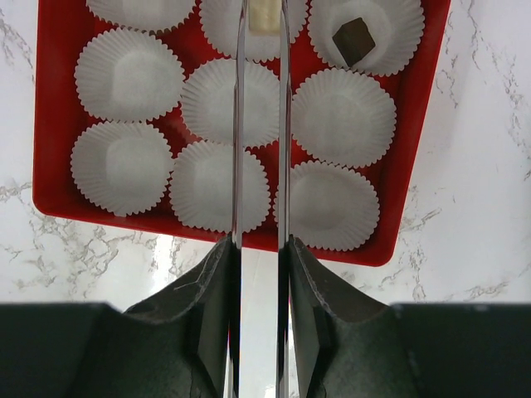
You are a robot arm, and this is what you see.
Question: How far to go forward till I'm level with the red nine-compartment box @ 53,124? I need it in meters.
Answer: Along the tool axis, the red nine-compartment box @ 53,124 sits beyond the tool tip by 0.103 meters.

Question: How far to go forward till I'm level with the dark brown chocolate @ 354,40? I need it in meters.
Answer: Along the tool axis, the dark brown chocolate @ 354,40 sits beyond the tool tip by 0.153 meters.

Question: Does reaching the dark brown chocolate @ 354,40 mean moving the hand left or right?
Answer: To grasp the dark brown chocolate @ 354,40, the jaws have to slide right.

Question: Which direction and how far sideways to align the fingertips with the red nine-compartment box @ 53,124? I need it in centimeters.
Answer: Measured left/right from the fingertips, the red nine-compartment box @ 53,124 sits 14.3 centimeters to the left.

